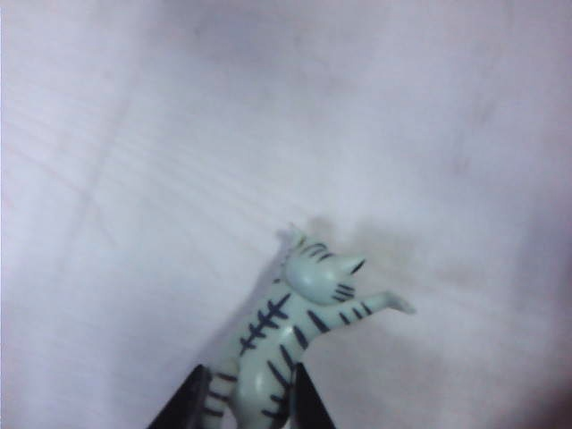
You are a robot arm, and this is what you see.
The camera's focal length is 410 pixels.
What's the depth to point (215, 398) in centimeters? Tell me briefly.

About 9.3 cm.

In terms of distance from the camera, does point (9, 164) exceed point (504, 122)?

yep

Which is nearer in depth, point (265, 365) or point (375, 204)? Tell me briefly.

Point (265, 365), it seems.

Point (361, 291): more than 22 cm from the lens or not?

nope

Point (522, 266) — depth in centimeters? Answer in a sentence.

I'd estimate 10.9 cm.

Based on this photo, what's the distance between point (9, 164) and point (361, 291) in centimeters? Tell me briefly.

About 13.8 cm apart.

